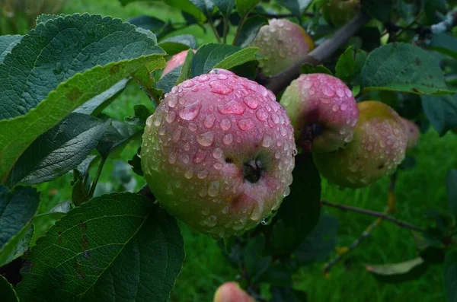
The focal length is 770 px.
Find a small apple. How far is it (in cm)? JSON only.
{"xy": [218, 153], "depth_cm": 29.5}
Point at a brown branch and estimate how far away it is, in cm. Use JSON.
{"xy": [317, 53], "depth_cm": 41.2}
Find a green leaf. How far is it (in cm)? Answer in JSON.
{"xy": [297, 209], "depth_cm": 39.6}
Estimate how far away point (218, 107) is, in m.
0.299
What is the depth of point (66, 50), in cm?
30.1
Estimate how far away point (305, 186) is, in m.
0.391
